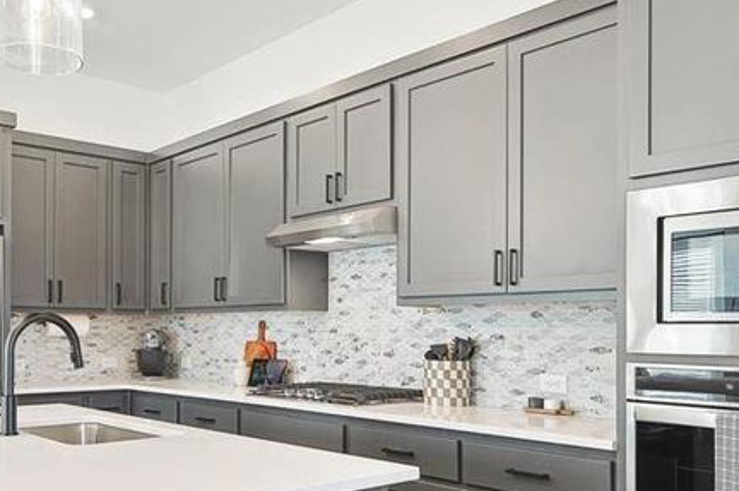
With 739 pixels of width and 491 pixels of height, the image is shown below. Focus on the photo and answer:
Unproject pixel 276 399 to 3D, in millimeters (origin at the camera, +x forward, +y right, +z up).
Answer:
(3615, -454, -742)

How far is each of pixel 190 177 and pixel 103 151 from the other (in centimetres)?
63

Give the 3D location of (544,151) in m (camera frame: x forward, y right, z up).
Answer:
(3.05, 0.63, 0.34)

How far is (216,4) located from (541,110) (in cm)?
199

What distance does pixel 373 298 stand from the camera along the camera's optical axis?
4043mm

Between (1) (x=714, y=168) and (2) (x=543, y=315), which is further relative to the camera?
(2) (x=543, y=315)

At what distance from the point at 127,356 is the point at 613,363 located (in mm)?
3402

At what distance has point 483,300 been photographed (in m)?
3.24

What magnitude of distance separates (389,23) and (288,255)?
1.30 metres

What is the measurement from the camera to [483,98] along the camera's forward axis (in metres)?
3.27

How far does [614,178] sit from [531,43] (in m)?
0.65

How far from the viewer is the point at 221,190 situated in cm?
453

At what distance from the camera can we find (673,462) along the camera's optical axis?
7.64 feet

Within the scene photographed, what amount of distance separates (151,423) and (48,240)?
2449 millimetres

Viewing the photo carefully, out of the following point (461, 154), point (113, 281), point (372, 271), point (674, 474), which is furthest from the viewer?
point (113, 281)

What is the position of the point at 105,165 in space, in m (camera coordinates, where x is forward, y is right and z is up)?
(4.90, -1.74, 0.53)

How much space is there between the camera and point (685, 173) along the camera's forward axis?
7.93 ft

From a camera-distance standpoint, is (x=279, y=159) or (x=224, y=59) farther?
(x=224, y=59)

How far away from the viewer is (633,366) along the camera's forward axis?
243 cm

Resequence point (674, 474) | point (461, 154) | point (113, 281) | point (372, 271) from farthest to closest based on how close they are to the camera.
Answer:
1. point (113, 281)
2. point (372, 271)
3. point (461, 154)
4. point (674, 474)

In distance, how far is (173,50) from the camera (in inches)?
189

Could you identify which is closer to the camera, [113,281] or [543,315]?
[543,315]

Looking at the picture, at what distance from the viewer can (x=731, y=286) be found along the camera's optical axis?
89.7 inches
